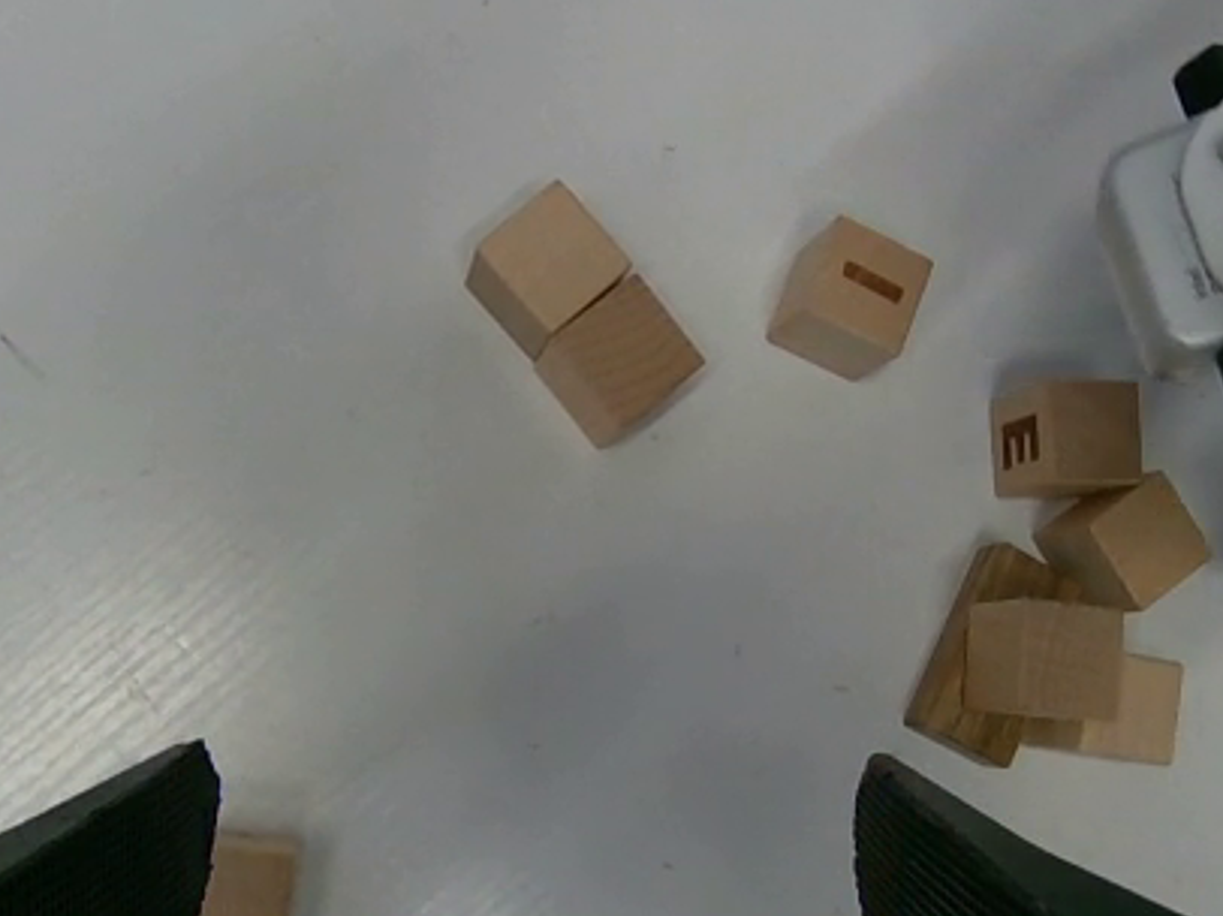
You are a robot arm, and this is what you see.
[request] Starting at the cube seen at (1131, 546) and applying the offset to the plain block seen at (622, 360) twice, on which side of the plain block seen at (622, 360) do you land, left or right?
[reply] left
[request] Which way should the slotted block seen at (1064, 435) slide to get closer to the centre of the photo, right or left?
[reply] left
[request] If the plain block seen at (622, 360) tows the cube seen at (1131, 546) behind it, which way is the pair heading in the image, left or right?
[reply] left
